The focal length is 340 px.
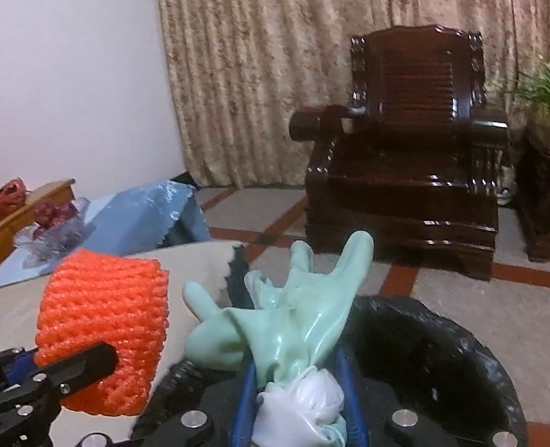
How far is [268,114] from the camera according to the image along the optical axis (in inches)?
89.22

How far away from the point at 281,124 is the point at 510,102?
1.467 metres

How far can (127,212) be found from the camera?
37.57 inches

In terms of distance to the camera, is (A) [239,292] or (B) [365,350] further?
(A) [239,292]

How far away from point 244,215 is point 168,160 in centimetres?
99.8

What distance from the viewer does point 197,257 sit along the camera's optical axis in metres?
0.596

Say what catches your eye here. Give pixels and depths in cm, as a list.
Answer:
- pale green rubber glove [291,311]: 12.1 cm
- sleeve [106,327]: 15.9 cm

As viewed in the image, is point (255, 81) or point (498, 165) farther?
point (255, 81)

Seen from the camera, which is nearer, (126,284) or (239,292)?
(126,284)

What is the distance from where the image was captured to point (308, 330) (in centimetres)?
11.6

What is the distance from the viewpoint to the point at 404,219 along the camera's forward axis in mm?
1188

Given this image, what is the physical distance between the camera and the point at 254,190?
246.1 cm

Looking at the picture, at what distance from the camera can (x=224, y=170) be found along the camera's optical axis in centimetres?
263.8

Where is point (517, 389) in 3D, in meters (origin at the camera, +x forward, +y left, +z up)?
(0.640, -0.646, -0.422)

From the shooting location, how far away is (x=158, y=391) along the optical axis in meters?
0.286

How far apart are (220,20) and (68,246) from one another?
6.553 ft

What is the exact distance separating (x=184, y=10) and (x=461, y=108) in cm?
209.9

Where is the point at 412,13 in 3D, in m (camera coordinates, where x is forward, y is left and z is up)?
(1.456, -0.703, 1.166)
